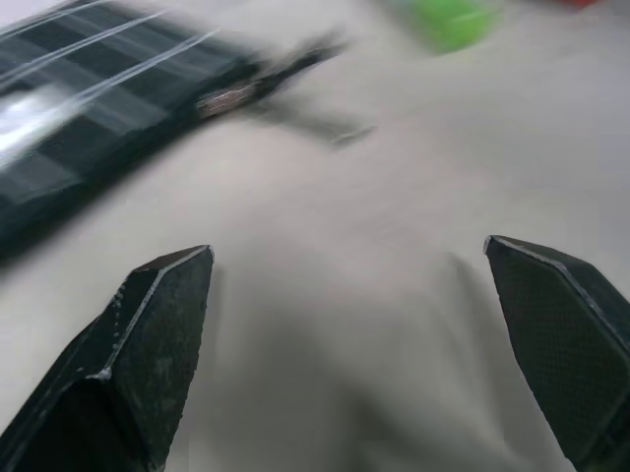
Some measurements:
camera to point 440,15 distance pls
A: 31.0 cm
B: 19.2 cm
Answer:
B: 19.2 cm
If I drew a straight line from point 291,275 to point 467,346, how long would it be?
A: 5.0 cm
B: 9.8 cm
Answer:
A: 5.0 cm
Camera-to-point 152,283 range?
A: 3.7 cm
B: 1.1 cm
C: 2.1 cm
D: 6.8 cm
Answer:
D: 6.8 cm
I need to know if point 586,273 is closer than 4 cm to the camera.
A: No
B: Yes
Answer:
A: No
